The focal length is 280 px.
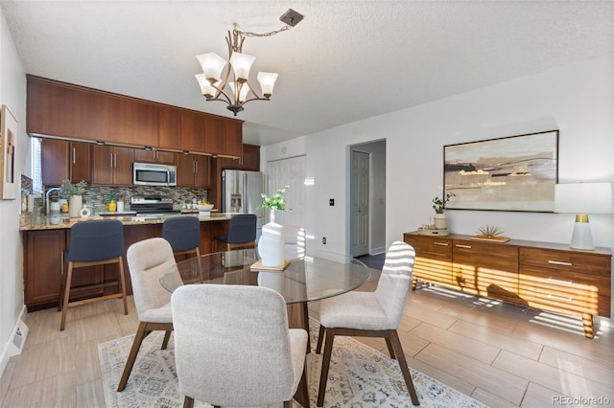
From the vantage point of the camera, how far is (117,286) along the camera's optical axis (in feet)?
10.7

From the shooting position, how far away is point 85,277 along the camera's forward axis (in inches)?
119

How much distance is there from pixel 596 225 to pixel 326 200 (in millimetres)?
3503

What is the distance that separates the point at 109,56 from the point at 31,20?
538 mm

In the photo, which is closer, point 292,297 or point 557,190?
point 292,297

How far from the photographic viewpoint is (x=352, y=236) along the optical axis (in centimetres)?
513

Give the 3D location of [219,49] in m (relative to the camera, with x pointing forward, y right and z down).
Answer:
(2.37, -0.74, -1.31)

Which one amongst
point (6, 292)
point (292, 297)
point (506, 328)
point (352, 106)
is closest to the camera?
point (292, 297)

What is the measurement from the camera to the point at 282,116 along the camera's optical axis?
169 inches

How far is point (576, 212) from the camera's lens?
234 centimetres

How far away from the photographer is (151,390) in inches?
65.7

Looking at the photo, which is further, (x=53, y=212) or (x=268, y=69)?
(x=53, y=212)

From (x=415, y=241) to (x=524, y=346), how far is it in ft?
4.68

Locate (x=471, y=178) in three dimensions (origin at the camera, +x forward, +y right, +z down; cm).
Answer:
(330, 194, -30)

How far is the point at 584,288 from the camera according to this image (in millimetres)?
2301

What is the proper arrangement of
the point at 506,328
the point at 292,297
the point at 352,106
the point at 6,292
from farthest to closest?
the point at 352,106 → the point at 506,328 → the point at 6,292 → the point at 292,297

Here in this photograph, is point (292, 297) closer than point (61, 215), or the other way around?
point (292, 297)

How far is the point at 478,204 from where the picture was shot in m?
3.25

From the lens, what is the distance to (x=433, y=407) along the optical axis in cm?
154

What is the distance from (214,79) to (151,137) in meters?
2.23

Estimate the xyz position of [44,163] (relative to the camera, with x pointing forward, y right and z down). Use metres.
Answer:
(4.07, -3.82, -0.59)

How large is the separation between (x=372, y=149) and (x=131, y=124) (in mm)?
4194

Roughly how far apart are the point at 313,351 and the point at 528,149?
2886 mm
